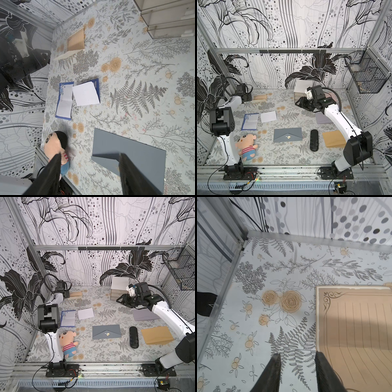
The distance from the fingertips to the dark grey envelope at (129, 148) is 25.6 centimetres.
